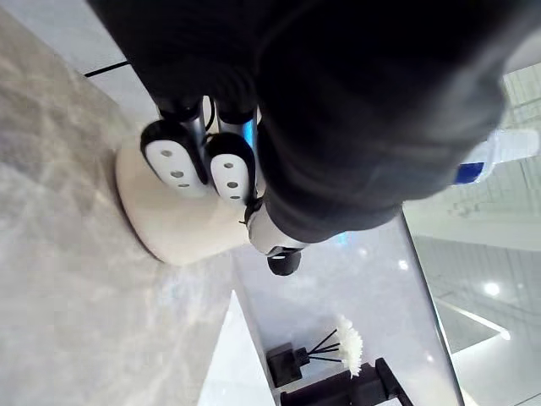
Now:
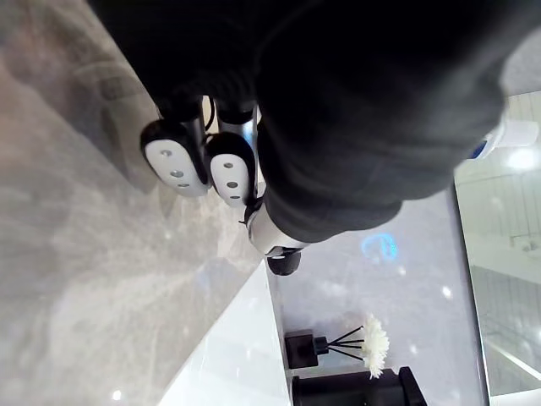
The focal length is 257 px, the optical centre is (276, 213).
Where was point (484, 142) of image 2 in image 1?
hidden
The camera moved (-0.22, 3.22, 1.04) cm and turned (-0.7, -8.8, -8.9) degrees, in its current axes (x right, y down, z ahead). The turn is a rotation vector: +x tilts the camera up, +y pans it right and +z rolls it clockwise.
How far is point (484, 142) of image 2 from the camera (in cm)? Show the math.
Same point in image 1: hidden, so can't triangulate
Estimated depth ≈ 41.1 cm
